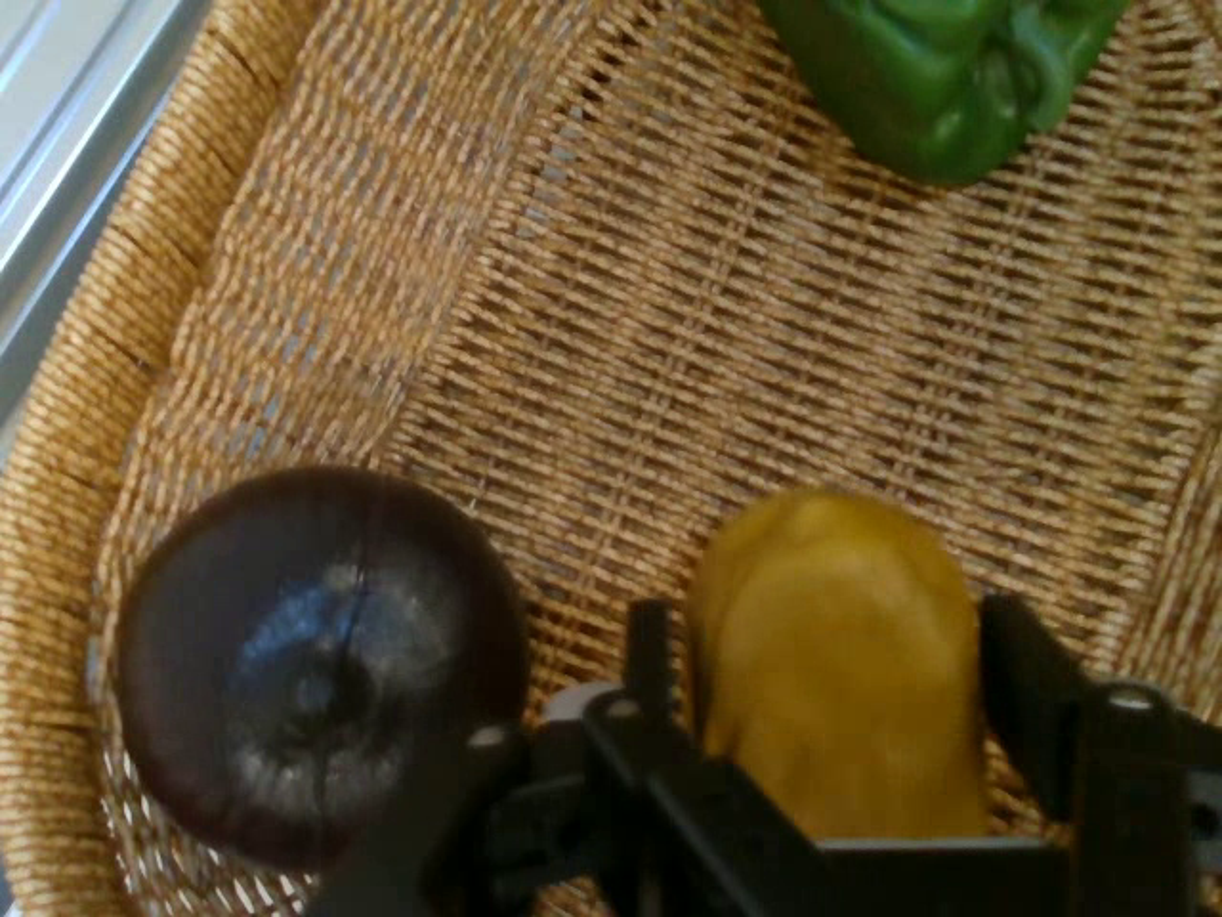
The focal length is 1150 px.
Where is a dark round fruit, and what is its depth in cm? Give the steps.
Location: (316, 660)
Endpoints: (142, 782), (471, 524)
Size in the image = sqrt((471 - 142)^2 + (782 - 524)^2) = 418 px
Actual size ≈ 7.6 cm
Depth = focal length * actual size / size in the image = 1150 * 7.6 / 418 = 20.9 cm
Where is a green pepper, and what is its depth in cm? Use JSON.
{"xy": [938, 67], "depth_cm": 22.9}
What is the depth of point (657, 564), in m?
0.262
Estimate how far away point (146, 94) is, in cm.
36.4
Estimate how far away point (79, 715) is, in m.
0.238
